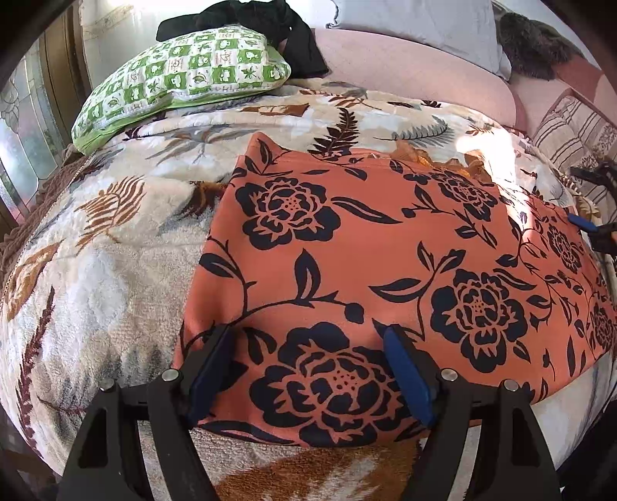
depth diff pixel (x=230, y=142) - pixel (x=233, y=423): 19.2 cm
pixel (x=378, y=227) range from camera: 15.2 cm
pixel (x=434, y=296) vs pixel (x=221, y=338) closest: pixel (x=221, y=338)
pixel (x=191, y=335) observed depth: 9.7 cm
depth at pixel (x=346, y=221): 15.5 cm
